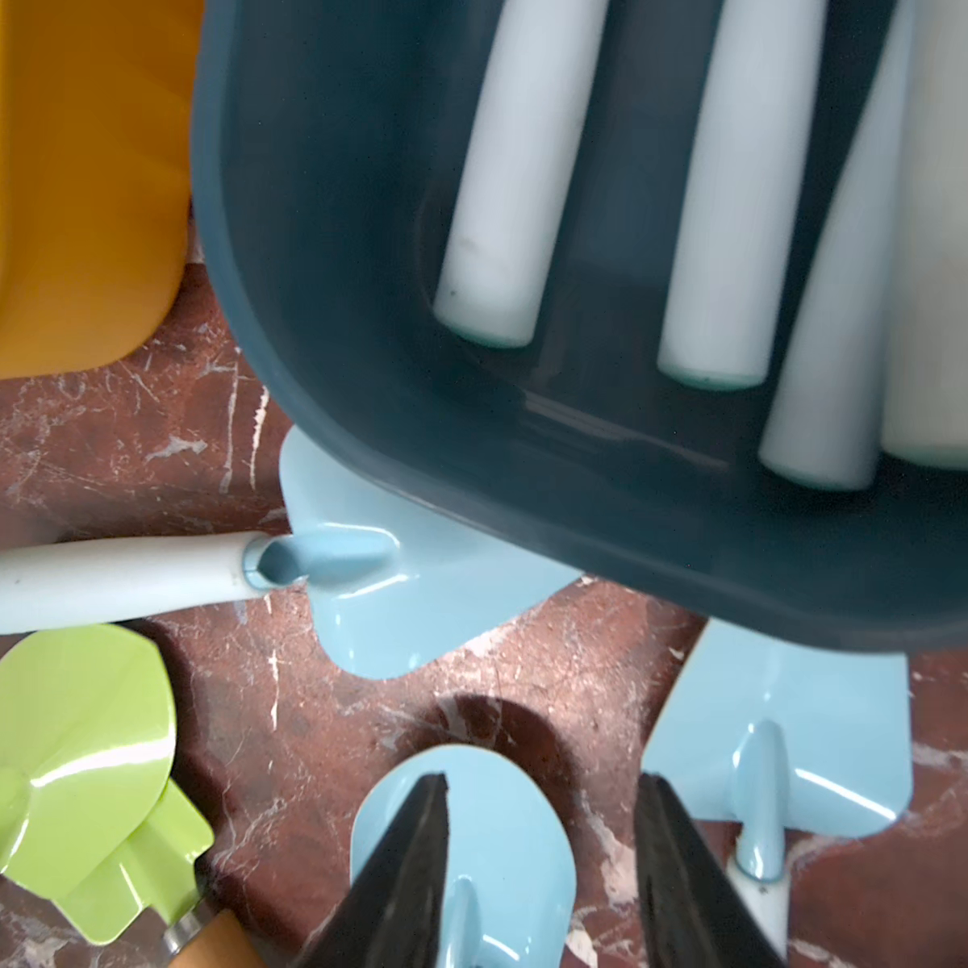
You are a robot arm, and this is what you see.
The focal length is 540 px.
**What's the vertical misalignment between the gripper heading and the blue shovel near (x=509, y=831), seen in the wrist cam? Report lengths in centimetres.**
7.8 centimetres down

**I need the offset from my fingertips to the blue box near (x=318, y=377) along my own left/right, up/down and forward/back axes. Report lengths in centimetres.**
4.2 centimetres to the left, 6.0 centimetres up and 3.5 centimetres forward

**I want to know how far the blue shovel near (x=509, y=831) is from the camera. Report lengths in centimetres.**
17.0 centimetres

**My fingers vs the blue shovel near (x=509, y=831): how far apart, left to right? Report lengths in centimetres.**
1.1 centimetres to the left

